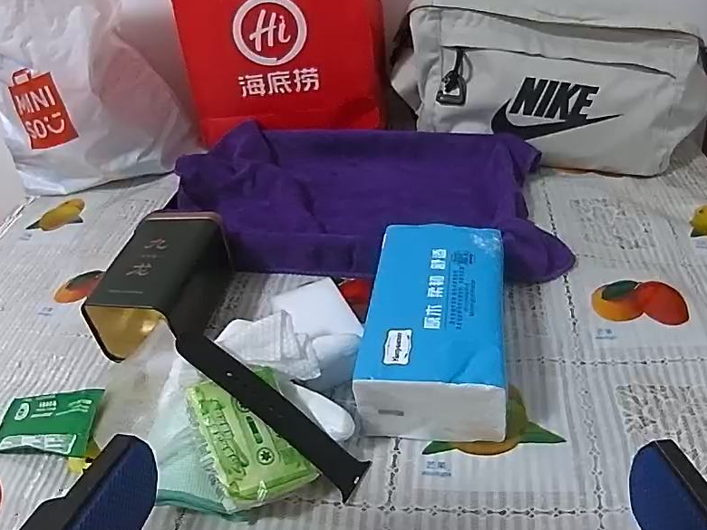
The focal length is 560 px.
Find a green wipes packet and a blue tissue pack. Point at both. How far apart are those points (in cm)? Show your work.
Green wipes packet: pixel (53, 423), depth ≈ 32.8 cm
Blue tissue pack: pixel (430, 358), depth ≈ 31.8 cm
Offset across the image ≈ 26.4 cm
Depth offset = 32.8 − 31.8 = 1.0 cm
Total distance = √(offset across the image² + depth offset²) = √(26.4² + 1.0²) = 26.4 cm
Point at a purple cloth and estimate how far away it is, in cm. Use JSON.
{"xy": [304, 202], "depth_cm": 54.5}
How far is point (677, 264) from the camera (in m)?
0.46
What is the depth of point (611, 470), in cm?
30.8
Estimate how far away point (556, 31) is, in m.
0.55
